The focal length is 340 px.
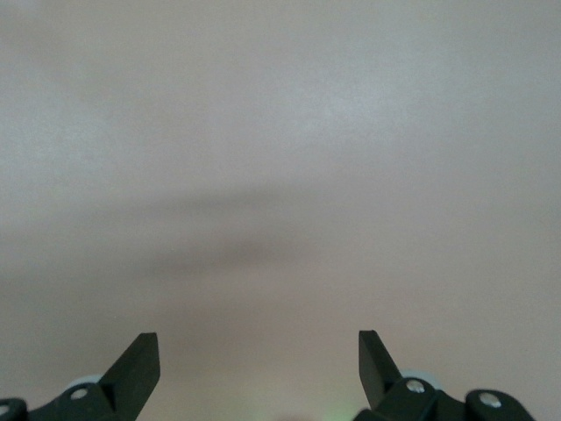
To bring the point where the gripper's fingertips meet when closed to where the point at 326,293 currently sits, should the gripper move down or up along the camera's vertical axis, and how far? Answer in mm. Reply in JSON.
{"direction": "down", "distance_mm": 91}

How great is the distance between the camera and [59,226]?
0.616 metres

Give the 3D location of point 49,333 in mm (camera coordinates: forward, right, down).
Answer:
(663, -460, 241)

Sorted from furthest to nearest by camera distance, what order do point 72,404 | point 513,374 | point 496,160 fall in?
point 513,374 → point 496,160 → point 72,404

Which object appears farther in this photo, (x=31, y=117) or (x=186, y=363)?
(x=186, y=363)

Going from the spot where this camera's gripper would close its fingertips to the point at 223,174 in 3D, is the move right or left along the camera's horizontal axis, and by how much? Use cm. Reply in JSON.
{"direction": "left", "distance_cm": 9.1}

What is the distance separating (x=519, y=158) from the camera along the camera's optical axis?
562mm

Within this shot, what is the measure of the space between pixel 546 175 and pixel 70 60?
81.8cm

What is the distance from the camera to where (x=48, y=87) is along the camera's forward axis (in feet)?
1.853

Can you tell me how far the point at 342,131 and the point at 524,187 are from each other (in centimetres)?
32.6

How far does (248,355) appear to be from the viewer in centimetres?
65.8

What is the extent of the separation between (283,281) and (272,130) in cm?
27.2

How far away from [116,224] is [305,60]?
436 mm

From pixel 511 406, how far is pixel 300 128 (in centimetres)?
51.1

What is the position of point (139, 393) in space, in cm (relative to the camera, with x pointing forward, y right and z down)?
(13.3, -5.6, 7.2)

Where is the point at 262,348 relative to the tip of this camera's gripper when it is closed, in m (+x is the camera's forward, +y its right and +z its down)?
(0.490, -0.028, 0.205)

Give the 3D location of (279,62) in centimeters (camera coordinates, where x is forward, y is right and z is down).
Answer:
(54.5, -0.6, -24.0)

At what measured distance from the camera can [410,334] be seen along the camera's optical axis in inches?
25.08

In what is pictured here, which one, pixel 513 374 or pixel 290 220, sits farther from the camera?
pixel 513 374

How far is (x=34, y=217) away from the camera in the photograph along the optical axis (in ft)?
2.013

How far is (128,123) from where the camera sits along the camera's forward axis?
0.574 metres

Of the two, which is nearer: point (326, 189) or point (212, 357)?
point (326, 189)

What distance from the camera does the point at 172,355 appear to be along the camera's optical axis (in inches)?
26.17

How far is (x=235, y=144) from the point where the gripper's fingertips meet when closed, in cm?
45.2

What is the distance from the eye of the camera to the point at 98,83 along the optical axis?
562 mm

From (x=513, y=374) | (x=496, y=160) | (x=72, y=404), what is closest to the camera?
(x=72, y=404)

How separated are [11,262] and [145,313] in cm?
26.6
